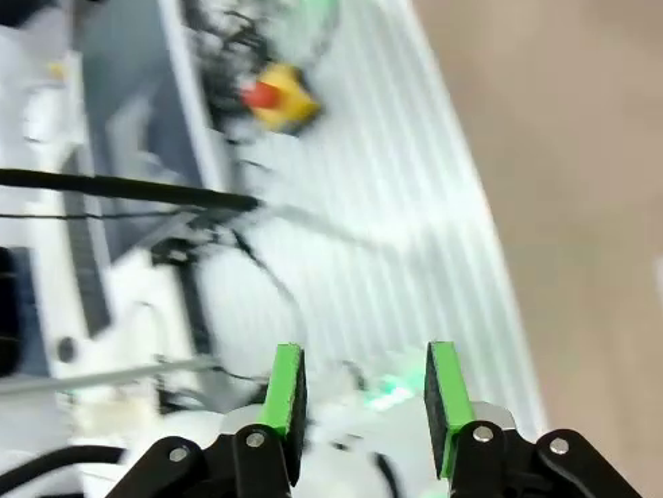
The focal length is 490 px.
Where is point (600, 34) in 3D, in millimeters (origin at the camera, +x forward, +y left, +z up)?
(376, -249, 201)

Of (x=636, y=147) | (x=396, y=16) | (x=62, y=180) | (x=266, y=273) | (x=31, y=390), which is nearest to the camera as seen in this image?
(x=636, y=147)

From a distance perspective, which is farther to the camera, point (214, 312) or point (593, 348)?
point (214, 312)

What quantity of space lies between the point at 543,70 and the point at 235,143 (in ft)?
1.76

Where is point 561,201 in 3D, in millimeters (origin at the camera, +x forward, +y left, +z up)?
(402, -205, 42)

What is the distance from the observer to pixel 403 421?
1.721 feet

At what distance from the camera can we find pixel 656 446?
0.34 meters

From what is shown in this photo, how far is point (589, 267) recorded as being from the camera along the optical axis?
38.7 centimetres

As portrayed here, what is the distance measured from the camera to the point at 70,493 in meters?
1.76

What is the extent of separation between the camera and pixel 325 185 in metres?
0.70

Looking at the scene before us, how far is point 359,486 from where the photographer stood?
407 millimetres

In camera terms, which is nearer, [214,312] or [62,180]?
[62,180]

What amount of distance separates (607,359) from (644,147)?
0.623 feet

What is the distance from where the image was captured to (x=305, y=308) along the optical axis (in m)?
0.72

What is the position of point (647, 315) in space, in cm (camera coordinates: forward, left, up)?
(35.7, -27.2, -5.7)

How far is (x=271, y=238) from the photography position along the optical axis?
758 millimetres

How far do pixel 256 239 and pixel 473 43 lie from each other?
0.46m

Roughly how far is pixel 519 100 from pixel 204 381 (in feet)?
2.15

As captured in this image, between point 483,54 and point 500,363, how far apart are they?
1.168 ft

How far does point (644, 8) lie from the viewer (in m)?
0.35

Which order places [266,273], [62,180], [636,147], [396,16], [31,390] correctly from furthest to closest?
[266,273]
[396,16]
[31,390]
[62,180]
[636,147]

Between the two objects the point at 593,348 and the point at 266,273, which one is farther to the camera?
the point at 266,273

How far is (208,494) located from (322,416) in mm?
582
